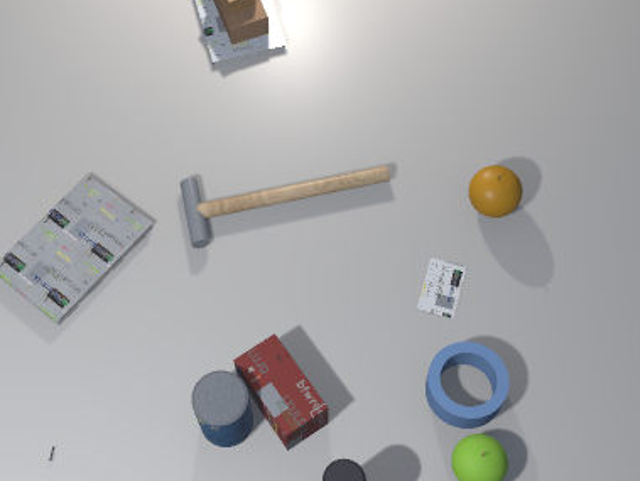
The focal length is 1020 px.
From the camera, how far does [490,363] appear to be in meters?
1.398

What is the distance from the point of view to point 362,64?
1683 millimetres

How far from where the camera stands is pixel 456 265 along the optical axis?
1.516 metres

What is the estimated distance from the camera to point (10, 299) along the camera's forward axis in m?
1.499

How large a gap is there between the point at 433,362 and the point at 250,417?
0.258 m

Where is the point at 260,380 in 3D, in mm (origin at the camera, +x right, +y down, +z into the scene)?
(-79, 187, 1364)

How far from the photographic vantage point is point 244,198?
154.3cm

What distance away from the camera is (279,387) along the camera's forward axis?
1.360m

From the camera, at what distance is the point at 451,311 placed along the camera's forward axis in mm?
1484

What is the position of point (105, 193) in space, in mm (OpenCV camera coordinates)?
(-331, -73, 1561)

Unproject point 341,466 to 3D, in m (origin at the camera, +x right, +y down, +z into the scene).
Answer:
(0.026, 0.275, 1.250)

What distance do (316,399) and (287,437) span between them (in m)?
0.063

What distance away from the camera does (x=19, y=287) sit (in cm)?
149.0

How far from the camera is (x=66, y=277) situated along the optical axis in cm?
149.7

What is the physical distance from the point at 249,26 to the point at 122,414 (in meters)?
0.663

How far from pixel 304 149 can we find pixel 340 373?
37.5 centimetres
